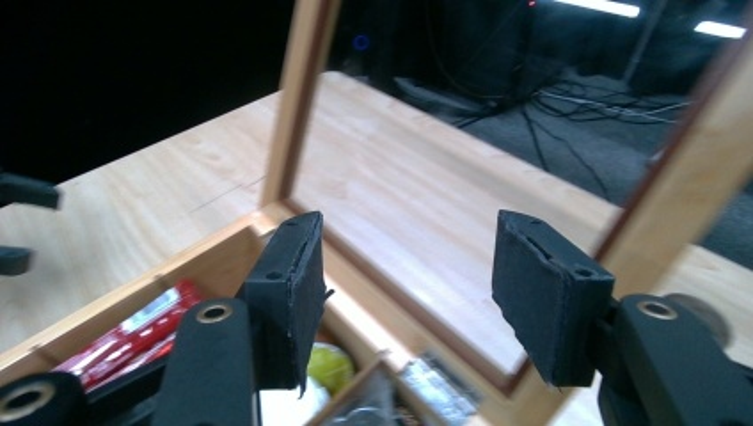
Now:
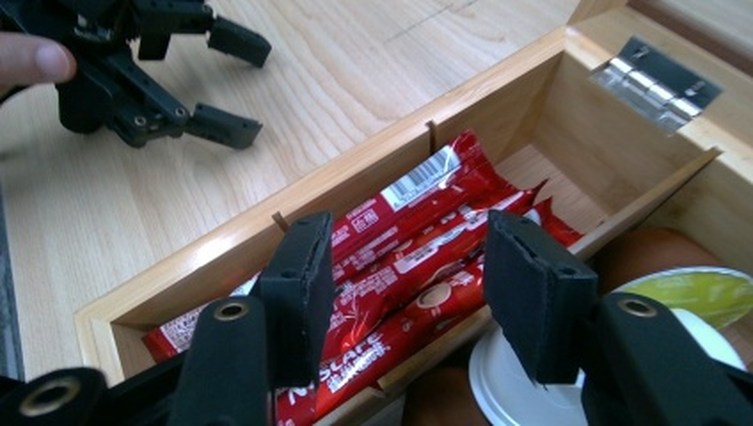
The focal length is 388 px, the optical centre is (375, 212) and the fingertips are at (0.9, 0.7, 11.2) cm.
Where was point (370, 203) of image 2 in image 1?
[112, 330]
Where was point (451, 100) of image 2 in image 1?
[175, 260]
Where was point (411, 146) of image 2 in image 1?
[143, 291]
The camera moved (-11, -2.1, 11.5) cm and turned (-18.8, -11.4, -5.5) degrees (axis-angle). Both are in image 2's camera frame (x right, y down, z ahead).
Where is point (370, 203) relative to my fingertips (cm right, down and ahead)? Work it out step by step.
In image 1: (112, 330)
Lens distortion: small
Corrected for the turn = (112, 330) rotated by (18.8, 11.4, 5.5) degrees = (216, 175)
Disparity in x = 216 − 370 = -154 px
Pixels from centre = 216 − 375 = -159 px
Depth = (focal length × move right − pixels from centre × move ahead) / disparity = (388 × (-11) − (-159) × 11.5) / (-154) = (-4268 − (-1828.5)) / (-154) = -2439.5 / (-154) = 15.8 cm
Right of the camera = (x − centre x) × depth / focal length = (370 − 375) × 15.8 / 388 = -0.2 cm
Down from the camera = (y − centre y) × depth / focal length = (203 − 212) × 15.8 / 388 = -0.4 cm
From the fingertips = (right, down, depth) − fingertips = (-0.2, -0.4, 15.8) − (0.9, 0.7, 11.2) = (-1.1, -1.1, 4.6) cm
Would closing now pinch that exact spot? no
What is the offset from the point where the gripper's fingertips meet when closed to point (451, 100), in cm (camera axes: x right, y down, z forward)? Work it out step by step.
In image 1: (175, 260)
Lens distortion: small
Corrected for the turn = (175, 260) rotated by (18.8, 11.4, 5.5) degrees = (265, 117)
Disparity in x = 265 − 451 = -186 px
Pixels from centre = 265 − 375 = -110 px
Depth = (focal length × move right − pixels from centre × move ahead) / disparity = (388 × (-11) − (-110) × 11.5) / (-186) = (-4268 − (-1265)) / (-186) = -3003 / (-186) = 16.1 cm
Right of the camera = (x − centre x) × depth / focal length = (451 − 375) × 16.1 / 388 = 3.2 cm
Down from the camera = (y − centre y) × depth / focal length = (100 − 212) × 16.1 / 388 = -4.6 cm
From the fingertips = (right, down, depth) − fingertips = (3.2, -4.6, 16.1) − (0.9, 0.7, 11.2) = (2.3, -5.3, 4.9) cm
Would closing now pinch that exact spot? no
